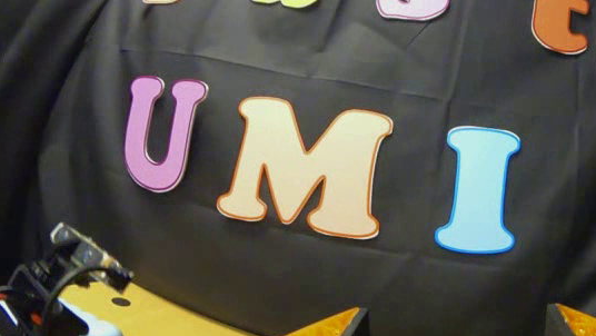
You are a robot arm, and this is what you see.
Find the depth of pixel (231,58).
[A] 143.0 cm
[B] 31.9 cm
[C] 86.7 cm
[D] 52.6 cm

C

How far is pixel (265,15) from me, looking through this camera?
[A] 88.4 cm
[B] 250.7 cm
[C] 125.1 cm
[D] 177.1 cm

A

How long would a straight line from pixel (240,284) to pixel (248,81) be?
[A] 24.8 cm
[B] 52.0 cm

B

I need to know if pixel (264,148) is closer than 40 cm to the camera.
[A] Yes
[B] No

B

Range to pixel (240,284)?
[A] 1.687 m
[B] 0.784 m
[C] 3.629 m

B

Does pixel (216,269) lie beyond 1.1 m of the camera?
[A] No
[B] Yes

A

